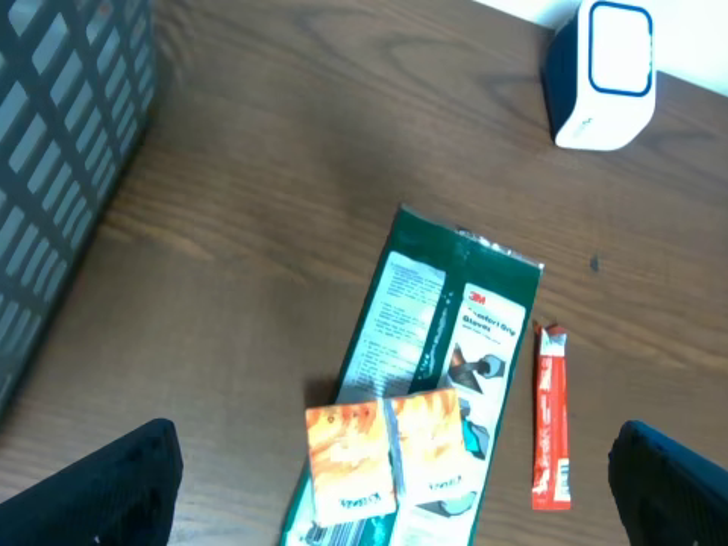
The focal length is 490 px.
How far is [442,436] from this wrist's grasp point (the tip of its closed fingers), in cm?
26.7

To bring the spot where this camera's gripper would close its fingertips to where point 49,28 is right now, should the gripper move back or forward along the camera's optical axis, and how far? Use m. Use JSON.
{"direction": "forward", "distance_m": 0.119}

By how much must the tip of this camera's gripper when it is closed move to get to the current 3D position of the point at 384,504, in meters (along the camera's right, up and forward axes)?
(0.009, -0.121, 0.233)

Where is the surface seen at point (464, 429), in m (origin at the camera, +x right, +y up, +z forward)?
(0.079, -0.123, 0.380)

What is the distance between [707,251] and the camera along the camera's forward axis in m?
0.498

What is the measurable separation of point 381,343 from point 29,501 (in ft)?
1.085

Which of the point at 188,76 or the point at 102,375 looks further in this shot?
the point at 188,76

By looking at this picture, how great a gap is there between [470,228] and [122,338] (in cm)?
29.7

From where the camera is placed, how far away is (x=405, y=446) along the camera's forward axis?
339 millimetres

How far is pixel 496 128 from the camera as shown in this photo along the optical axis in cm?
48.5

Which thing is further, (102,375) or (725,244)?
(725,244)

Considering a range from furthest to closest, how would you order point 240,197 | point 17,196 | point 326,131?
1. point 326,131
2. point 240,197
3. point 17,196

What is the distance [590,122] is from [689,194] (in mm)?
160

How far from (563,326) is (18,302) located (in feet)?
1.332

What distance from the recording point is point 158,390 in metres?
0.357

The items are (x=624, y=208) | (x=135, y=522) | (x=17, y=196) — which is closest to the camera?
(x=135, y=522)

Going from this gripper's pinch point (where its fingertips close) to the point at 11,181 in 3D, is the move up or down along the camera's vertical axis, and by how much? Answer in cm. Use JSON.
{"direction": "up", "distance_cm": 7.6}

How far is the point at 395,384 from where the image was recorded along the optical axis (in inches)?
14.99

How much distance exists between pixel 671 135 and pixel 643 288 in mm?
197

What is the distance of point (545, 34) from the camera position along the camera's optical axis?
1.763ft

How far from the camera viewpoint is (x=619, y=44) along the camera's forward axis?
0.446 m

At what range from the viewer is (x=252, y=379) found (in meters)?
0.372

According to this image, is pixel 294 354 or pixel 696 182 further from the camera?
pixel 696 182

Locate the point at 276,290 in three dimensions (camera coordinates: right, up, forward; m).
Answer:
(-0.068, -0.014, 0.395)

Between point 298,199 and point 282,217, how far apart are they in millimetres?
21

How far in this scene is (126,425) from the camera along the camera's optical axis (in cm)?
34.7

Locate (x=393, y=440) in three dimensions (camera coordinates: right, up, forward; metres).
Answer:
(0.021, -0.117, 0.341)
